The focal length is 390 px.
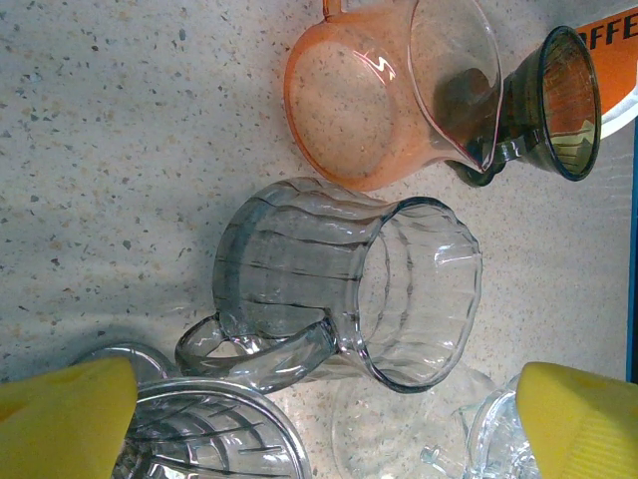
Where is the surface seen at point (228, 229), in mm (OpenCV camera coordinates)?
(-43, -5, 186)

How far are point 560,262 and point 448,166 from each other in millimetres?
238

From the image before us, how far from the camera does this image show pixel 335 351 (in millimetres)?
139

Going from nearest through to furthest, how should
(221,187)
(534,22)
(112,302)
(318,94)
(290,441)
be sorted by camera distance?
(290,441) → (112,302) → (221,187) → (318,94) → (534,22)

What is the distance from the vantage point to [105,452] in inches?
3.27

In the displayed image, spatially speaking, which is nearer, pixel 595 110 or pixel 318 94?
pixel 318 94

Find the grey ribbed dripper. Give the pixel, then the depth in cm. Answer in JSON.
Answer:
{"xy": [339, 289], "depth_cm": 13.7}

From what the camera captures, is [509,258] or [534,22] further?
[534,22]

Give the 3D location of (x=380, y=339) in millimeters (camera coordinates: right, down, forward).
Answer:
(33, 54, 210)

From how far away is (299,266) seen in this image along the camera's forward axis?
15.6 cm

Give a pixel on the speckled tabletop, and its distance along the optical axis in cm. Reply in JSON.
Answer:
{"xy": [120, 150], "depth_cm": 17.2}

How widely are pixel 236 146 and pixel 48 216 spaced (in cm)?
9.2

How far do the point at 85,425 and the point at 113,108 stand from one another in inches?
5.56

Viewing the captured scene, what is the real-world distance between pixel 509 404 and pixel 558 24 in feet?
1.530

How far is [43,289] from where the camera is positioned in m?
0.155

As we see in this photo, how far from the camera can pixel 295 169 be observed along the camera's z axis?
23.0 cm

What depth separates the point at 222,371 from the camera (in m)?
0.121

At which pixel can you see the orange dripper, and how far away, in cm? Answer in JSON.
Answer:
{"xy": [364, 110], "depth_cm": 26.2}

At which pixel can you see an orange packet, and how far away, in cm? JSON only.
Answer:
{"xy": [611, 35], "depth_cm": 37.0}

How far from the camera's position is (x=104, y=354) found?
16.7cm

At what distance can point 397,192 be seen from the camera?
0.925 ft
